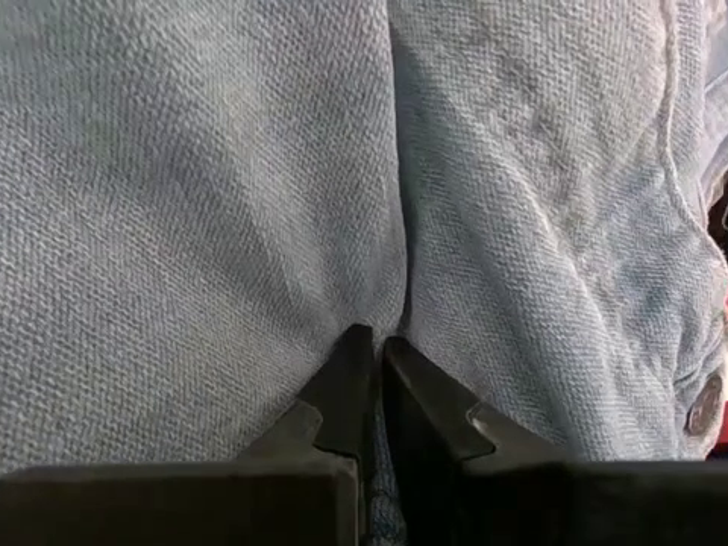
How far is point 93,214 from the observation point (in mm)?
75

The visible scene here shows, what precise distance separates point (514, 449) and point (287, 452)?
0.03 meters

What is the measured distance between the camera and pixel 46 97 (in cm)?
7.0

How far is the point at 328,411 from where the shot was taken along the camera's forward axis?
71 millimetres

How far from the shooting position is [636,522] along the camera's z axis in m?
0.04

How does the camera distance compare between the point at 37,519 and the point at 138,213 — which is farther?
the point at 138,213

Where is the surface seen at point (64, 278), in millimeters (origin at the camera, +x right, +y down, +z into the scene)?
(-46, 1, 72)

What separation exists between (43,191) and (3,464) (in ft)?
0.13

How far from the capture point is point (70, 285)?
0.07m

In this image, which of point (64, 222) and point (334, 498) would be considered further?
point (64, 222)

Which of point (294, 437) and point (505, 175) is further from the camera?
point (505, 175)

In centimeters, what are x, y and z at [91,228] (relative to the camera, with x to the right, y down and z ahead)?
(-4.4, -0.7, 7.5)

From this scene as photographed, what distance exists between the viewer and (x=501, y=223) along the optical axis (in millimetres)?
102

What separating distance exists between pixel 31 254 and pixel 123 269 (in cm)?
1.4

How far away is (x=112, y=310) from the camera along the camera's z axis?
0.08m

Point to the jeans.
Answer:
(217,197)

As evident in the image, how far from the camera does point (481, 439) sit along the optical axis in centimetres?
6.4

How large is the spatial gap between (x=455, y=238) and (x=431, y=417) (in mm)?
48
